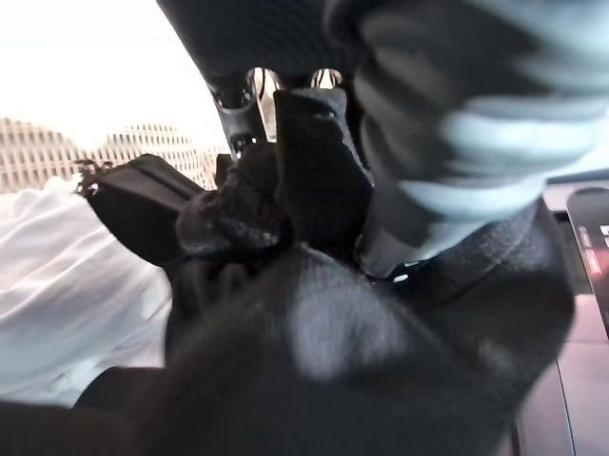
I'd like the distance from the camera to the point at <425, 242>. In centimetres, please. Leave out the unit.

7.5

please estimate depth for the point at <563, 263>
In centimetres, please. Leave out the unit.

7.6

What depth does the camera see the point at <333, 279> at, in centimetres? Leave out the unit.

7.8

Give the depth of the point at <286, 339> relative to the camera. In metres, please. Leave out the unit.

0.070

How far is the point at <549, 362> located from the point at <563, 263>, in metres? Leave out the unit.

0.025

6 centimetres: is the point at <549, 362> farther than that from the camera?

Yes.

